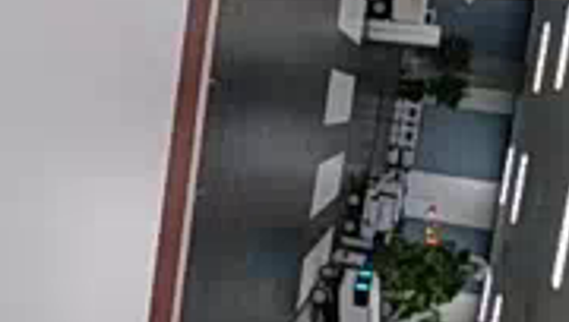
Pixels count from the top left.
Need the closer of pixel (377, 55) and pixel (504, 42) to the camera.

It's pixel (377, 55).

From pixel (504, 42), how far is pixel (437, 61)?

My estimate is 1.23 metres.

Could you tell me how far apart pixel (58, 266) and pixel (58, 156) really are?

Around 0.07 metres, point to point.

What margin of depth does pixel (466, 14) have over pixel (7, 216)?

That's about 12.96 metres.

Quick one: depth of pixel (437, 61)?

About 13.62 metres from the camera.

